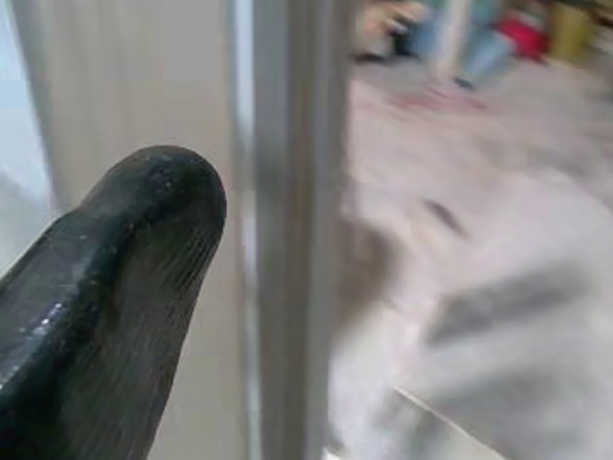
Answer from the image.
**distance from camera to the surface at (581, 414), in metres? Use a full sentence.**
The distance from the camera to the surface at (581, 414) is 1.003 m.

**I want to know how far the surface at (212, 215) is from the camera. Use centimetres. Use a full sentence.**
The z-distance from the camera to the surface at (212, 215) is 10.3 cm.

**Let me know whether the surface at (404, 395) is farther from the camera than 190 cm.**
nope

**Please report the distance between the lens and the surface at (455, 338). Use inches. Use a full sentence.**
Looking through the camera, the surface at (455, 338) is about 43.4 in away.

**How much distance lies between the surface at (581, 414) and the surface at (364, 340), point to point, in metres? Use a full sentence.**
Between the surface at (581, 414) and the surface at (364, 340), the distance is 0.333 m.

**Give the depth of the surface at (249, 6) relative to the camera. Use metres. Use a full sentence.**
In this image, the depth of the surface at (249, 6) is roughly 0.295 m.

